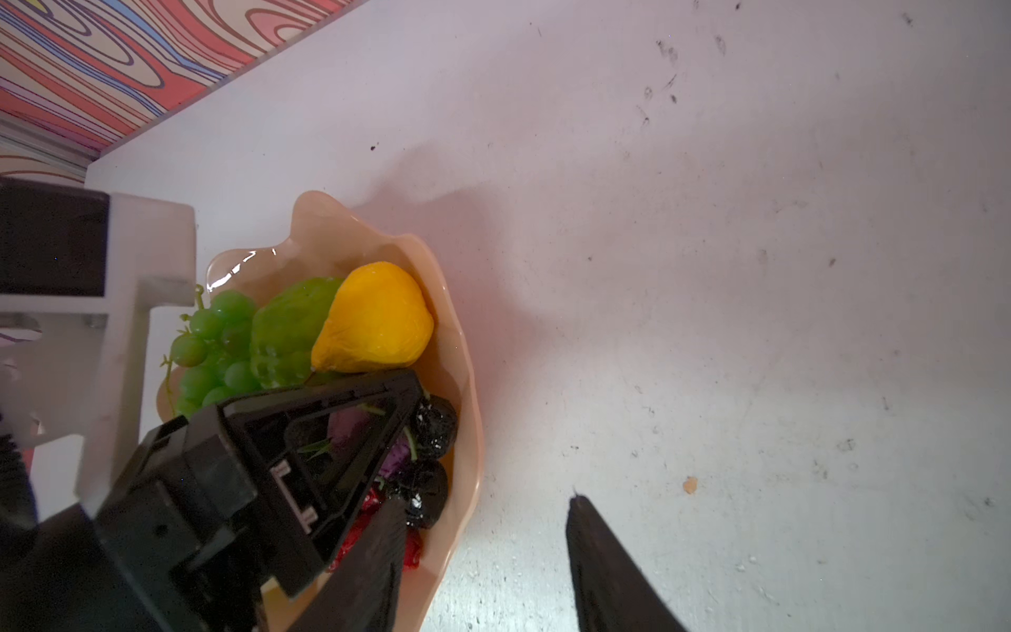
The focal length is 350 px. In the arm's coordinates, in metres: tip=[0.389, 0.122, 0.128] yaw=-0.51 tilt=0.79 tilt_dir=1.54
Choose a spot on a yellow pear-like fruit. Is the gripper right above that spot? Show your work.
Yellow pear-like fruit: pixel (377, 317)
Going straight down, the gripper lands at: (571, 454)
Gap right in the picture ~ -0.070 m
Gap up in the picture ~ 0.064 m
Picture right, in the arm's axes = (cos(yaw), sin(yaw)) = (cos(-0.51), sin(-0.51)) = (0.873, -0.488)
Picture up, in the arm's axes = (-sin(yaw), cos(yaw)) = (0.488, 0.873)
Move = gap right * picture right + gap up * picture up = -0.070 * (0.873, -0.488) + 0.064 * (0.488, 0.873) = (-0.030, 0.090) m
Target = tip + move = (0.389, 0.122) + (-0.030, 0.090) = (0.359, 0.212) m
Distance to move = sqrt((-0.030)**2 + 0.090**2) = 0.095 m
Lined up (within 0.02 m)? 0.095 >= 0.02, so no
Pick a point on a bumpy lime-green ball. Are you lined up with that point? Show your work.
Bumpy lime-green ball: pixel (285, 333)
Going straight down, the gripper lands at: (571, 454)
Gap right in the picture ~ -0.135 m
Gap up in the picture ~ 0.062 m
Picture right, in the arm's axes = (cos(yaw), sin(yaw)) = (cos(-0.51), sin(-0.51)) = (0.873, -0.488)
Picture up, in the arm's axes = (-sin(yaw), cos(yaw)) = (0.488, 0.873)
Move = gap right * picture right + gap up * picture up = -0.135 * (0.873, -0.488) + 0.062 * (0.488, 0.873) = (-0.088, 0.120) m
Target = tip + move = (0.389, 0.122) + (-0.088, 0.120) = (0.301, 0.242) m
Distance to move = sqrt((-0.088)**2 + 0.120**2) = 0.149 m
Lined up (within 0.02 m)? 0.149 >= 0.02, so no
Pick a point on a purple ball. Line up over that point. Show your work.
Purple ball: pixel (393, 459)
Going straight down, the gripper lands at: (571, 454)
Gap right in the picture ~ -0.076 m
Gap up in the picture ~ 0.001 m
Picture right, in the arm's axes = (cos(yaw), sin(yaw)) = (cos(-0.51), sin(-0.51)) = (0.873, -0.488)
Picture up, in the arm's axes = (-sin(yaw), cos(yaw)) = (0.488, 0.873)
Move = gap right * picture right + gap up * picture up = -0.076 * (0.873, -0.488) + 0.001 * (0.488, 0.873) = (-0.066, 0.038) m
Target = tip + move = (0.389, 0.122) + (-0.066, 0.038) = (0.323, 0.160) m
Distance to move = sqrt((-0.066)**2 + 0.038**2) = 0.076 m
Lined up before moving (within 0.02 m)? 0.076 >= 0.02, so no
